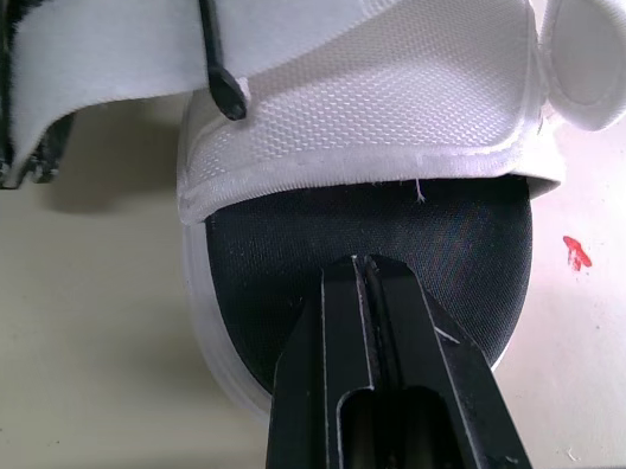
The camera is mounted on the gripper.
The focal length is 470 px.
From the camera's viewpoint, is the point at (254, 166) closer in than the point at (186, 265)?
Answer:
yes
which is deeper the point at (564, 263) or the black insole @ (302, 251)
Answer:
the point at (564, 263)
What's the distance to the point at (48, 231) from the camera position?
Answer:
121 mm
distance from camera to the point at (403, 177)?
Answer:
92 mm
Checking: how far is the point at (21, 134) from my camera right now?
Answer:
87 mm
What's the depth to the point at (374, 169)?
Answer:
89 mm
